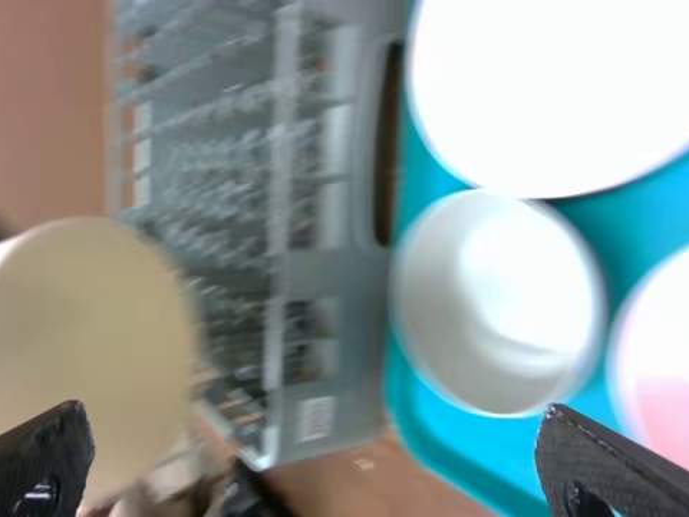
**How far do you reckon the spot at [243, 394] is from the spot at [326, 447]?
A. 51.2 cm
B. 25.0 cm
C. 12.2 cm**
C. 12.2 cm

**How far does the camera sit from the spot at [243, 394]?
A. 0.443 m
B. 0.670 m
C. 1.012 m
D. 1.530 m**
A. 0.443 m

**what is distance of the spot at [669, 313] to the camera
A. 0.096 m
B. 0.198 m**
B. 0.198 m

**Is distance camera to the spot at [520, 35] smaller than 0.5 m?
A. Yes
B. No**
A. Yes

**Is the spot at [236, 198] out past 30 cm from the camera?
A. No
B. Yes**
B. Yes

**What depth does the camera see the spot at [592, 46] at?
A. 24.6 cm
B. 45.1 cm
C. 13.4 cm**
A. 24.6 cm

